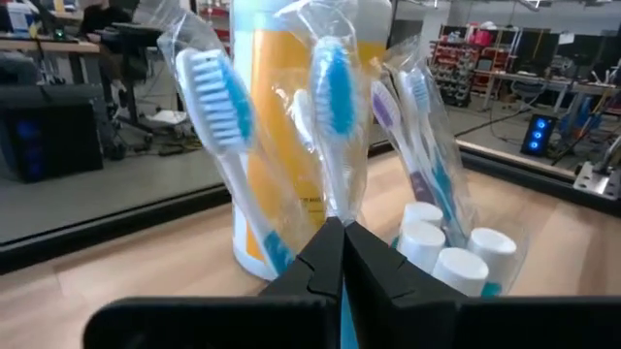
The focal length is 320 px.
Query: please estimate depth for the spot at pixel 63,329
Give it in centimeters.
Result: About 20.7 cm.
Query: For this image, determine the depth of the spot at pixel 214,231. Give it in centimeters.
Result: About 32.8 cm.
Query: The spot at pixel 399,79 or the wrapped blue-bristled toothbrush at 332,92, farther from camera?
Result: The spot at pixel 399,79.
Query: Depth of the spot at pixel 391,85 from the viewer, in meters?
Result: About 0.196 m.
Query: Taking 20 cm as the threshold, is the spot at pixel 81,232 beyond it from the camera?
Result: Yep.
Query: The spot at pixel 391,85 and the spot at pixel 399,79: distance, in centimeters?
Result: About 0.6 cm.
